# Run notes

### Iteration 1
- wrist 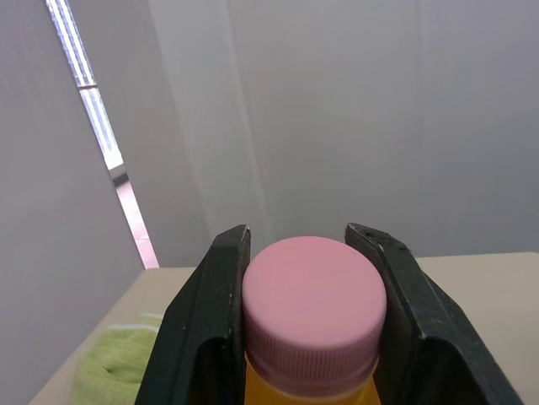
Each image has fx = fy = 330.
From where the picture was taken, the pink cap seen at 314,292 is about 69 mm away.

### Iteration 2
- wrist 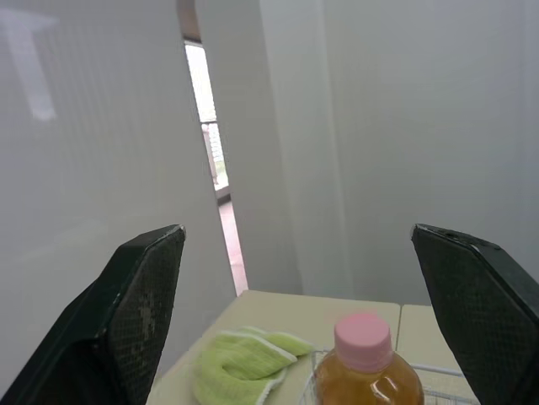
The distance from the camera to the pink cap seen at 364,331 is 178 mm.
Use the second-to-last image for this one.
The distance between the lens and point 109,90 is 757 mm.
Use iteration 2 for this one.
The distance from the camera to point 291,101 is 885 mm.
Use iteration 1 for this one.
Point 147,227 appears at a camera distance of 872 mm.
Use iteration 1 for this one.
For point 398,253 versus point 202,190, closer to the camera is point 398,253.
